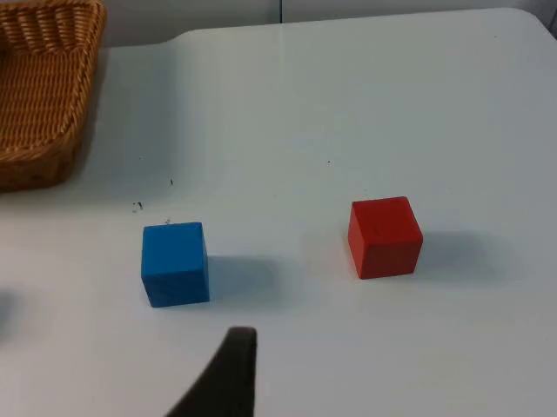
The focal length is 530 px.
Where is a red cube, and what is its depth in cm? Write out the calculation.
Pixel: (385, 236)
Edges: (380, 199), (389, 276)
Size in pixels = sqrt((389 - 380)^2 + (276 - 199)^2) = 78 px
Real size: about 6.9 cm
Distance = focal length * real size / size in pixels = 530 * 6.9 / 78 = 46.9 cm
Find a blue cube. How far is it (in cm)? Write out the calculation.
Pixel: (175, 264)
Edges: (169, 224), (178, 305)
Size in pixels = sqrt((178 - 169)^2 + (305 - 224)^2) = 81 px
Real size: about 6.9 cm
Distance = focal length * real size / size in pixels = 530 * 6.9 / 81 = 45.1 cm
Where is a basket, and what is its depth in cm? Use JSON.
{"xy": [44, 88], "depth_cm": 65.6}
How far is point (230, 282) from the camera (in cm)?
47.1
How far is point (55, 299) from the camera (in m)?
0.461
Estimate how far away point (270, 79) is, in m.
0.675
